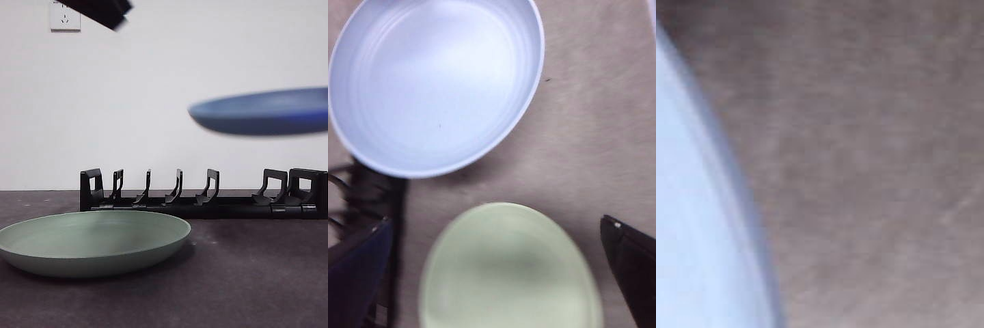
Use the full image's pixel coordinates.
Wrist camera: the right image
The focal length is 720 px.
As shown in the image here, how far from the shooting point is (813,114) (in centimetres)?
29.3

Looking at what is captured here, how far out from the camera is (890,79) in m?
0.28

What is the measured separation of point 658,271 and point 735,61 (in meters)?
0.17

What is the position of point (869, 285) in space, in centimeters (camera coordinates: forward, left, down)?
(28.7, -2.0, 4.9)

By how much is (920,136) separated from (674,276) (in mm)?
160

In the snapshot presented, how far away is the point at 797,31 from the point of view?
29.5 centimetres

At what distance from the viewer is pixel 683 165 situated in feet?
0.43

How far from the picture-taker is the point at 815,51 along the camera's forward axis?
292 millimetres

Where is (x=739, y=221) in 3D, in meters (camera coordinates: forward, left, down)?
(0.132, 0.015, 0.011)

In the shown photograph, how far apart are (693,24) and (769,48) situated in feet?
0.12

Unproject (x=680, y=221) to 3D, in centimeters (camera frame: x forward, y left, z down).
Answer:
(13.6, 2.6, 1.1)

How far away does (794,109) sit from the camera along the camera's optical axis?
0.29 m

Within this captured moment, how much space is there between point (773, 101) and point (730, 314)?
0.17 m

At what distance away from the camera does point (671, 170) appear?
0.439 ft

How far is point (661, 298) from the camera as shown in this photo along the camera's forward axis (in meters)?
0.14

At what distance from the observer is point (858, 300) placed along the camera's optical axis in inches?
11.34

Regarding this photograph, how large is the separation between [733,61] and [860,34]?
0.177ft
